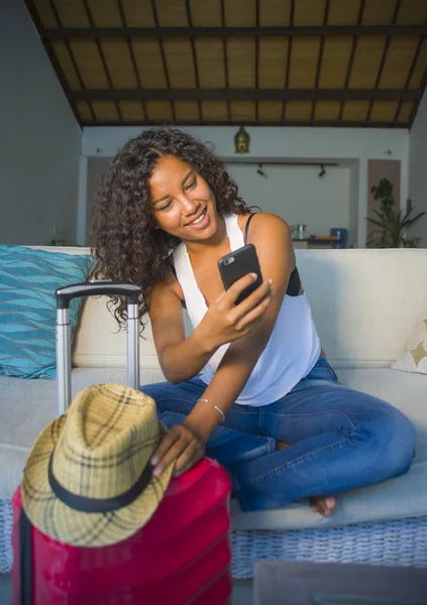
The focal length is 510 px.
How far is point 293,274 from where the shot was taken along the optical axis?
1225mm

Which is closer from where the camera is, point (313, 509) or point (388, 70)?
point (313, 509)

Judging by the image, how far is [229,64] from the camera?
584 cm

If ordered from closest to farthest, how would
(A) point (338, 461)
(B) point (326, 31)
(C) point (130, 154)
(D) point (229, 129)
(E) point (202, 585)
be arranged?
(E) point (202, 585)
(A) point (338, 461)
(C) point (130, 154)
(B) point (326, 31)
(D) point (229, 129)

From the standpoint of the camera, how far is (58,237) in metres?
6.14

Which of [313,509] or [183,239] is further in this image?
[183,239]

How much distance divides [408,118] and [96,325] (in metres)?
6.28

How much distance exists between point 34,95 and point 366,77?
376cm

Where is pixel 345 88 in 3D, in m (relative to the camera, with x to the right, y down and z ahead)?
(1.59, -2.59, 6.10)

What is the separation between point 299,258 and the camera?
5.73 ft

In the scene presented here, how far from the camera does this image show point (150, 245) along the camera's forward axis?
124 centimetres

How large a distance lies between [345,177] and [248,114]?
73.7 inches

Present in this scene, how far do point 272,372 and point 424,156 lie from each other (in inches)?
230

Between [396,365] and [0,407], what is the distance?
47.9 inches

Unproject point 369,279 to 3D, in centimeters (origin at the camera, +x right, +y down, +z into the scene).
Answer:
(54, -8, 175)

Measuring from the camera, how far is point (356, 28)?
529cm

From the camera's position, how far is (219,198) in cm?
123

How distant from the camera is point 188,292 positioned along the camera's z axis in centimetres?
124

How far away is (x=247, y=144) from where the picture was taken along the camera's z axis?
21.6 ft

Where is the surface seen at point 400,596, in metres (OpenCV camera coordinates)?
(0.20, 0.31, 0.53)

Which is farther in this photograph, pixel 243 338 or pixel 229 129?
pixel 229 129

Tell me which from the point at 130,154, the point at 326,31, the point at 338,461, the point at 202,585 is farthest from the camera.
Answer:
the point at 326,31

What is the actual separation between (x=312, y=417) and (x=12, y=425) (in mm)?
681
